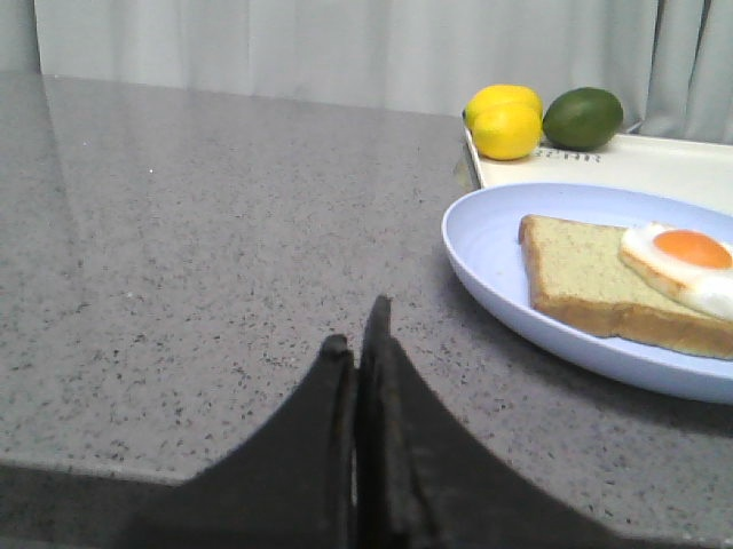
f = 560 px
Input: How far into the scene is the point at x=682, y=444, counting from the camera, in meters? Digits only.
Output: 0.221
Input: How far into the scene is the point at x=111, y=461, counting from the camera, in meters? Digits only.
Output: 0.194
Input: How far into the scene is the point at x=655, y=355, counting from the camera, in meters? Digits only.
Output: 0.269
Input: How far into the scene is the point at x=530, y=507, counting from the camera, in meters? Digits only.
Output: 0.063
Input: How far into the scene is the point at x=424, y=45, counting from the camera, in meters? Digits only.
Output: 0.727
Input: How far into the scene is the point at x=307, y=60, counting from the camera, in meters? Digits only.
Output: 0.739
